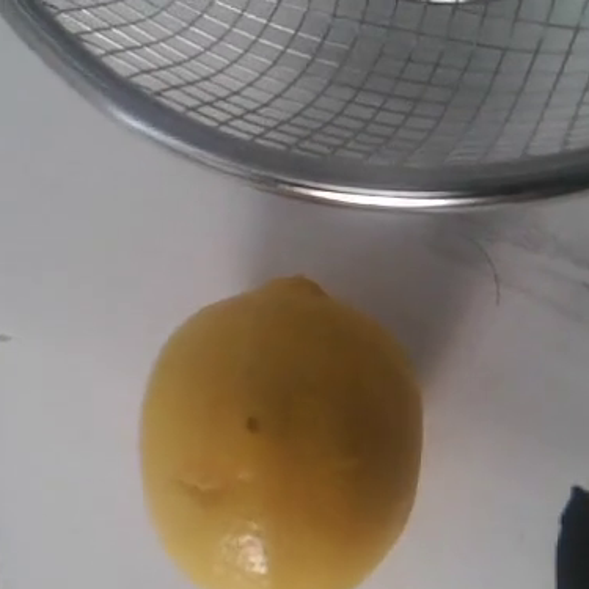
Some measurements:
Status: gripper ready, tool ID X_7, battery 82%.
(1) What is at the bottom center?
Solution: A lemon
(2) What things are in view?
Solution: A yellow lemon, a metal mesh strainer and part of a dark object at the right edge are on a white surface.
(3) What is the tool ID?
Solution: The tool ID is X_7.
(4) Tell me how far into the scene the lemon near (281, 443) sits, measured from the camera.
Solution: ~13.4 cm
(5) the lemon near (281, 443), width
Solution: ~5.7 cm
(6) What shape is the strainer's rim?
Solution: Curved, like a circle
